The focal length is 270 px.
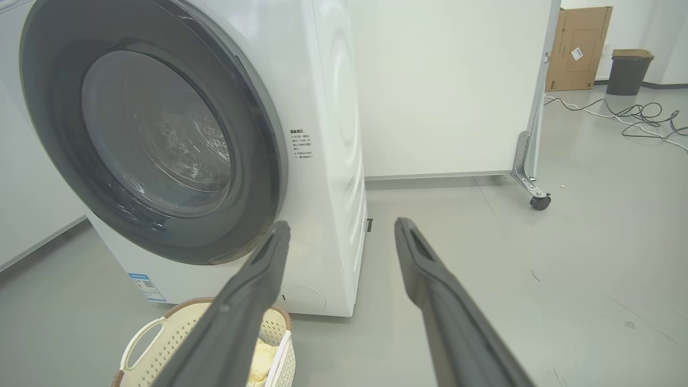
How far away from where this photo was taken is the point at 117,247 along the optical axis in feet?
1.999

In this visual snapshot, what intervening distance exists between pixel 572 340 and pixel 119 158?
970 mm

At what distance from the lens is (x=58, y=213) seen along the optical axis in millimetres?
1046

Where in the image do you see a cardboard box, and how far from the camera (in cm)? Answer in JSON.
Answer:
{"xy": [578, 49], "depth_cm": 226.0}

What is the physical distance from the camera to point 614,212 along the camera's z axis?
0.846 m

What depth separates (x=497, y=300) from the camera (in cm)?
62.9

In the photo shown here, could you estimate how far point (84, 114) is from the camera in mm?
442

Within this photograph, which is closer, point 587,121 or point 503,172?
point 503,172

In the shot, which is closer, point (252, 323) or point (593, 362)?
point (252, 323)

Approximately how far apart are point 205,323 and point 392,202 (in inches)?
40.17

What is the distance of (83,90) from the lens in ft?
1.372

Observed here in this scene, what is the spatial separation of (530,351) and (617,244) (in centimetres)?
48.4

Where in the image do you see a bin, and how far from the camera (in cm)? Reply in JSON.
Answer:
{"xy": [628, 73], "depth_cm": 202.6}

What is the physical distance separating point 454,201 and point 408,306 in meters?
0.521

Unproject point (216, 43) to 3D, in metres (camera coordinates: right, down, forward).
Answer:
(-0.154, -0.181, 0.317)

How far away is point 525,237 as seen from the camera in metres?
0.801

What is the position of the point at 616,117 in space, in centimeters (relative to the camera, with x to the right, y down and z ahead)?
(171.5, -48.0, 160.2)

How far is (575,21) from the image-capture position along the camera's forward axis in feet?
7.106

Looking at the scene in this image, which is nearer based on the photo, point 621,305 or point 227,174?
point 227,174
